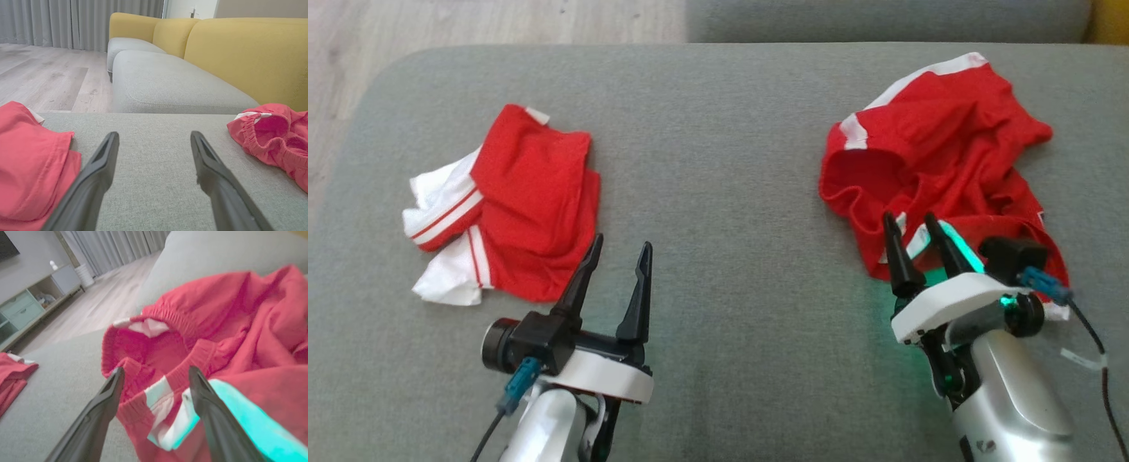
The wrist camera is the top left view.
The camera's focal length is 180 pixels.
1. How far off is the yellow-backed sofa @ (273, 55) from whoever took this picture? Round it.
75 cm.
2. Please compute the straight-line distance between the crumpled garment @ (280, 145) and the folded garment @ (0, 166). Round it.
32 cm.
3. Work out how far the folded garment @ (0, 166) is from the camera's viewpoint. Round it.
14 cm.
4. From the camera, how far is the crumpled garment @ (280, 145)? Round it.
25 cm.
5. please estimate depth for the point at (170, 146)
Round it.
29 cm.
